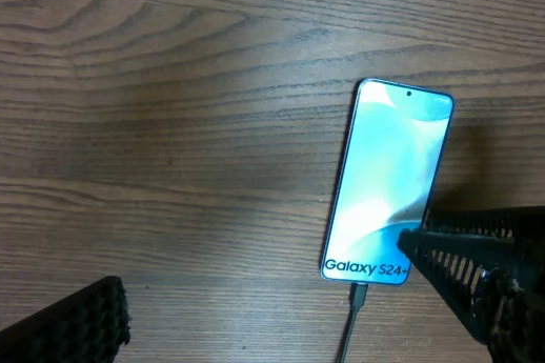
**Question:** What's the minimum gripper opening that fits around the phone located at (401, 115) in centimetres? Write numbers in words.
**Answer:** seven centimetres

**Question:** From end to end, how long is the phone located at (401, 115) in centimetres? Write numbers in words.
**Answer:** sixteen centimetres

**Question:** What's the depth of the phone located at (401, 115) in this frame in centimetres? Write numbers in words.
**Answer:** twenty-five centimetres

